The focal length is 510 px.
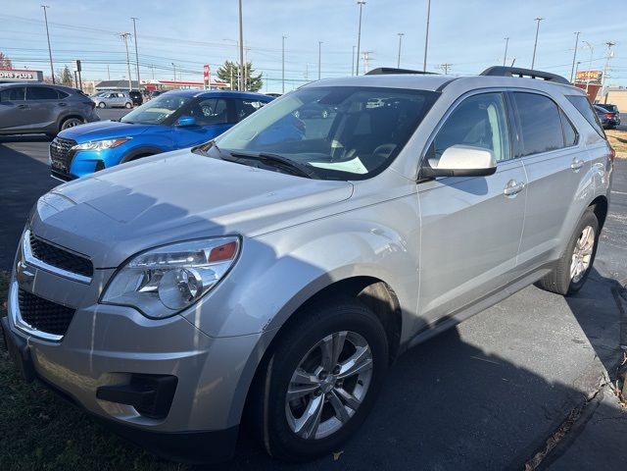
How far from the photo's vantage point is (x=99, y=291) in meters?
2.03

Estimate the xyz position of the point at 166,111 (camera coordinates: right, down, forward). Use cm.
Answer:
(-229, -192, 798)

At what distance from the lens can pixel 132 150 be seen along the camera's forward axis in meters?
7.17

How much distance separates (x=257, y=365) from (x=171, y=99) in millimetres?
7050

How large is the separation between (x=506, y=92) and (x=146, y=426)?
3.16 metres

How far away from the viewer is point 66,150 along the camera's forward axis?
7258 millimetres

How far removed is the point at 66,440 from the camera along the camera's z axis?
2.54m

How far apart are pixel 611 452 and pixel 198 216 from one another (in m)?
2.46

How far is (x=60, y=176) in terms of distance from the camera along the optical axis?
749 centimetres

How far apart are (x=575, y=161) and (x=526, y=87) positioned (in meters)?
0.77

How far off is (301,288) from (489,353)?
2.15m

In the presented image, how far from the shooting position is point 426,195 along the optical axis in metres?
2.83

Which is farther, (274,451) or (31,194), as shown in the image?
(31,194)

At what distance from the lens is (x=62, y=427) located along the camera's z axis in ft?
8.64

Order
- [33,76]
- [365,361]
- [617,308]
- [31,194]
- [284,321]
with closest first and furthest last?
[284,321], [365,361], [617,308], [31,194], [33,76]

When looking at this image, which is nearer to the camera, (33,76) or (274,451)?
(274,451)

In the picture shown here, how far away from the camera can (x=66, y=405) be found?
2.80m

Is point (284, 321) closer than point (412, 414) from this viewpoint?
Yes

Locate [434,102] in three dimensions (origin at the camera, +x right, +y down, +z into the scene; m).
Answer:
(0.73, -0.80, 3.08)

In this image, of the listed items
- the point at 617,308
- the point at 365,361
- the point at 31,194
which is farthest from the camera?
the point at 31,194

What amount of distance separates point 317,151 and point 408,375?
1572 millimetres

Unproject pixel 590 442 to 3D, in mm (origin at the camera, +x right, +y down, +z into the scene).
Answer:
(1501, 1119, 2789)

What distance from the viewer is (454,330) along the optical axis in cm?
406
